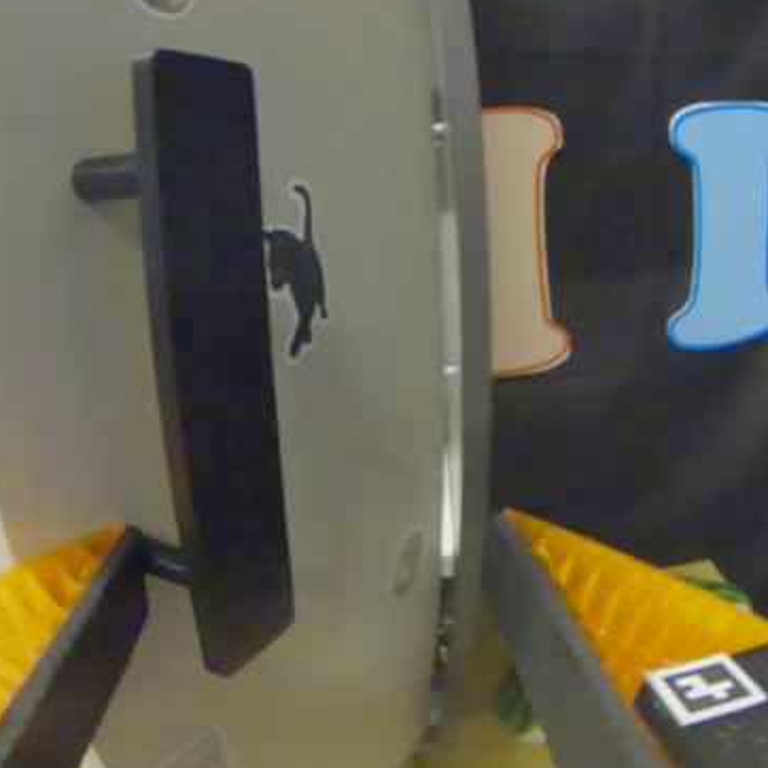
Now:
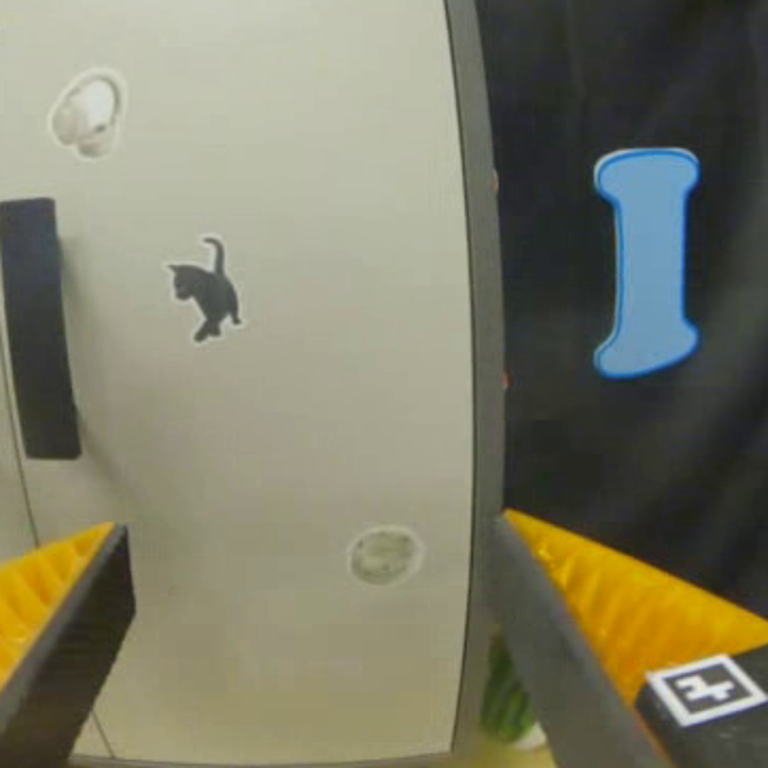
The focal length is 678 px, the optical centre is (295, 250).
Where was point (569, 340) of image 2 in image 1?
[642, 307]
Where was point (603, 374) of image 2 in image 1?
[677, 346]
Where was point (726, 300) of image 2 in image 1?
out of view
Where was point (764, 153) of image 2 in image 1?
out of view
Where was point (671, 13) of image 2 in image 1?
out of view
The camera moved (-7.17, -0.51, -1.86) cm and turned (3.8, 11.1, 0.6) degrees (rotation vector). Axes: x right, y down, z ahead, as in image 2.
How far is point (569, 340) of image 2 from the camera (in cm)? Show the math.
Same point in image 1: (642, 307)
Lens distortion: too large to triangulate
Depth ≈ 71.1 cm
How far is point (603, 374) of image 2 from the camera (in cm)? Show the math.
Same point in image 1: (677, 346)
Lens distortion: too large to triangulate
Depth ≈ 71.5 cm
